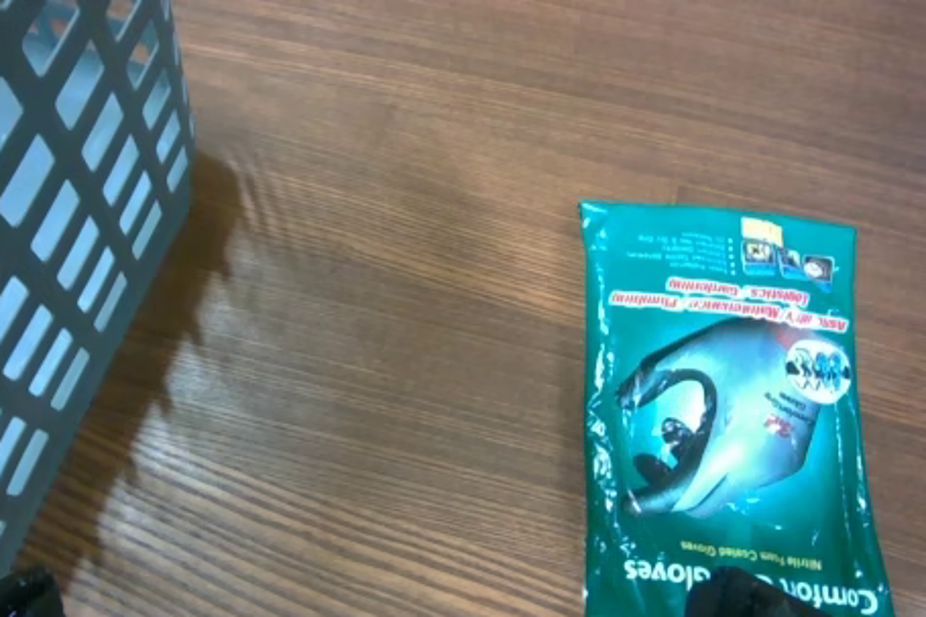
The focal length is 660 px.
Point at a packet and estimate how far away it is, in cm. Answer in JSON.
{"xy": [721, 420], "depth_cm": 30.2}
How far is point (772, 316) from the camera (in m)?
0.317
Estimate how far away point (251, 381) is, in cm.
32.4
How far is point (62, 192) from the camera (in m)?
0.214
